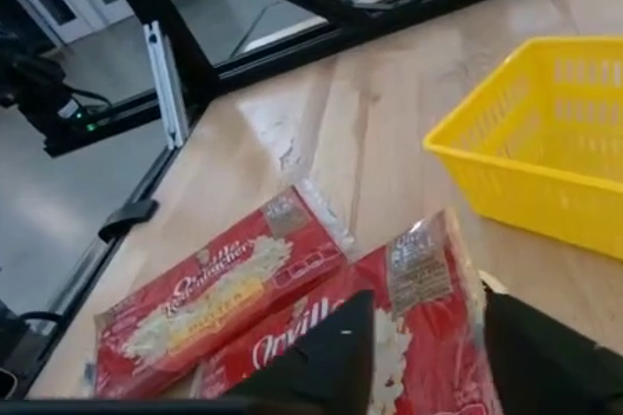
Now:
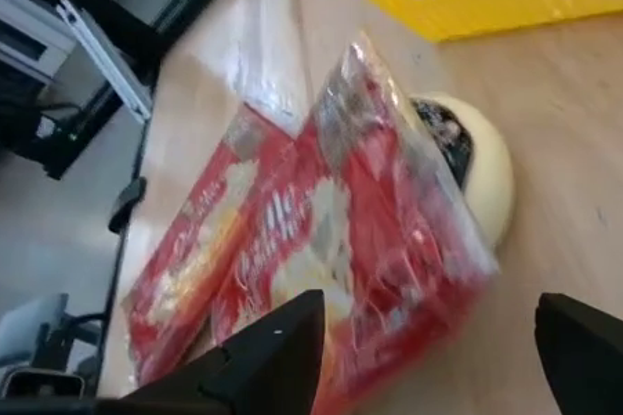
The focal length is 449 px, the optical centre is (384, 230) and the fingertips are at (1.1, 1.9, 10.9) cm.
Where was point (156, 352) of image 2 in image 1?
[127, 386]
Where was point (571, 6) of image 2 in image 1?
[601, 244]
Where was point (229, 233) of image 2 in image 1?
[247, 301]
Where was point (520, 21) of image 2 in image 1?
[556, 235]
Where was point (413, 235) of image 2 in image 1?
[468, 407]
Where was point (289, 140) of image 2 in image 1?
[329, 241]
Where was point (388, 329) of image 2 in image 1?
out of view
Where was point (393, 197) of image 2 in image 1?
[453, 363]
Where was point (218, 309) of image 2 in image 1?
[211, 371]
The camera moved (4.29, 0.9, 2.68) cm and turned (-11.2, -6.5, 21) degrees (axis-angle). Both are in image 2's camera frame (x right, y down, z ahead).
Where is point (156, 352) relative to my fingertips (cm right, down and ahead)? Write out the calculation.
In image 1: (127, 386)
Lens distortion: small
With the camera's turn undone = (127, 386) rotated by (11.2, 6.5, -21) degrees = (252, 353)
Parallax in x = 252 - 156 = 96 px
Pixels from centre = 252 - 384 = -132 px
Depth = (focal length * move right - pixels from centre * move ahead) / parallax = (449 * 4.29 - (-132) * 2.68) / 96 = (1926.21 - (-353.76)) / 96 = 2279.97 / 96 = 23.7 cm
Right of the camera = (x - centre x) * depth / focal length = (156 - 384) * 23.7 / 449 = -12.0 cm
Down from the camera = (y - centre y) * depth / focal length = (352 - 230) * 23.7 / 449 = 6.4 cm
Offset = (right, down, depth) - fingertips = (-12.0, 6.4, 23.7) - (1.1, 1.9, 10.9) = (-13.1, 4.5, 12.8) cm
Would the fingertips close on that exact spot? no
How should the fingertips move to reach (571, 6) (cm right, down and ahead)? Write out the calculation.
In image 1: (601, 244)
Lens distortion: small
With the camera's turn undone = (601, 244) rotated by (11.2, 6.5, -21) degrees = (648, 58)
Parallax in x = 648 - 571 = 77 px
Pixels from centre = 648 - 384 = 264 px
Depth = (focal length * move right - pixels from centre * move ahead) / parallax = (449 * 4.29 - 264 * 2.68) / 77 = (1926.21 - 707.52) / 77 = 1218.69 / 77 = 15.8 cm
Right of the camera ≈ 6.7 cm
Down from the camera ≈ -8.0 cm
Offset = (right, down, depth) - fingertips = (6.7, -8.0, 15.8) - (1.1, 1.9, 10.9) = (5.6, -9.9, 4.9) cm
Would the fingertips close on that exact spot? no
